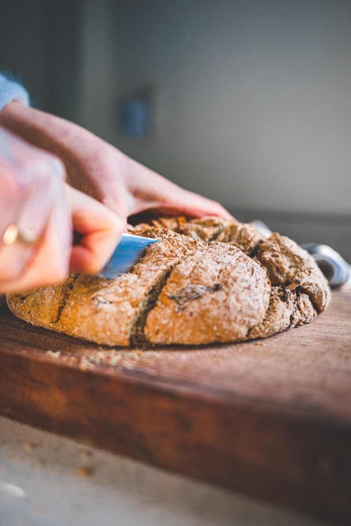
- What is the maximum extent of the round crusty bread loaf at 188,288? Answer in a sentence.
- It comes to about 21.0 centimeters.
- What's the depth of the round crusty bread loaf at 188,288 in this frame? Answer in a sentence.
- It's about 35.7 centimeters away.
